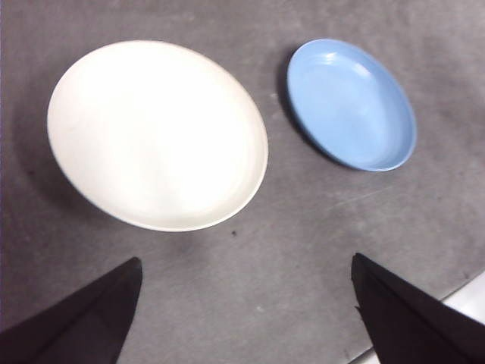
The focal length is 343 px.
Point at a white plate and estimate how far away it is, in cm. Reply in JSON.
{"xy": [157, 136], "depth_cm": 34.2}
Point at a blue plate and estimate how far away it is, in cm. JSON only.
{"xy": [352, 104], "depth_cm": 47.7}
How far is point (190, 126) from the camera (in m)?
0.362
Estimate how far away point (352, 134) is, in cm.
45.4
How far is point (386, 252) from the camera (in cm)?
40.4
